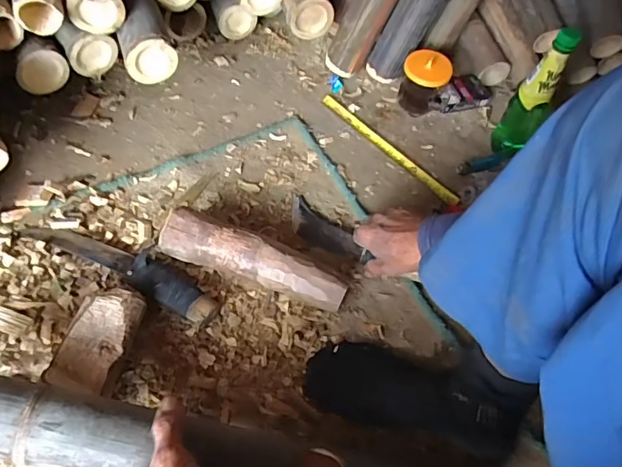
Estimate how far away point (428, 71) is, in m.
0.81
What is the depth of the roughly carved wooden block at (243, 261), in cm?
65.5
